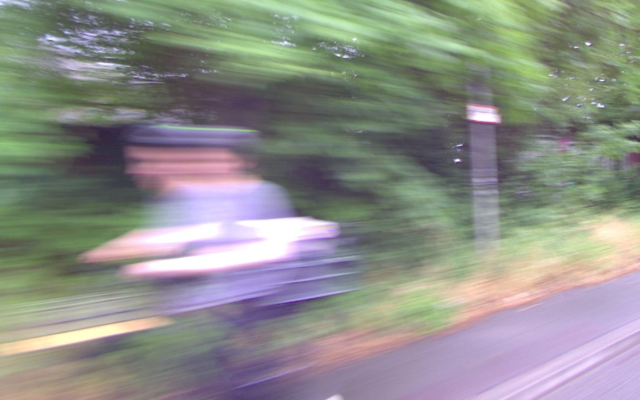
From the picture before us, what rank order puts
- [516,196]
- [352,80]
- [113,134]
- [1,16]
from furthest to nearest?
[516,196] → [113,134] → [352,80] → [1,16]

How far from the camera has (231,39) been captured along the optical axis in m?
3.48

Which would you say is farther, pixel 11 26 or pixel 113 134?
pixel 113 134

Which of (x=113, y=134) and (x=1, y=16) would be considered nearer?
(x=1, y=16)

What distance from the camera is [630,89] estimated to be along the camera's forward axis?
1150 centimetres

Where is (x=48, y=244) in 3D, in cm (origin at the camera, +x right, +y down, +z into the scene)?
(-216, 34, 419)

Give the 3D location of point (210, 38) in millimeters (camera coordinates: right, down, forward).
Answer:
(-708, -1010, 3326)

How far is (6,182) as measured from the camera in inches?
172

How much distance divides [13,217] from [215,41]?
2433 mm

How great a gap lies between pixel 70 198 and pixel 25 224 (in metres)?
1.79

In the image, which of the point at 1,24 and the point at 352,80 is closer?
the point at 1,24

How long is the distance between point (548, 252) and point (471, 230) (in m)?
1.18

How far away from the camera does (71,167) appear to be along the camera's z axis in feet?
19.7

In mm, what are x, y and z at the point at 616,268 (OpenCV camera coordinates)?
(4422, 978, 7631)

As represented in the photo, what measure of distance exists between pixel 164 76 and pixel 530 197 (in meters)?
6.42

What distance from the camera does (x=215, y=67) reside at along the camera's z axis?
3603mm

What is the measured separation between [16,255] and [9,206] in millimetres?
402

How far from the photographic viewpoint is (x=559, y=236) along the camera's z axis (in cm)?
754

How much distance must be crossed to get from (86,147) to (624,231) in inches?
352

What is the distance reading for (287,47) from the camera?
137 inches

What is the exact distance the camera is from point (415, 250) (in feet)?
19.6

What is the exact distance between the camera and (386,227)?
18.0ft

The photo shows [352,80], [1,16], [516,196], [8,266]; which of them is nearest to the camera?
[1,16]
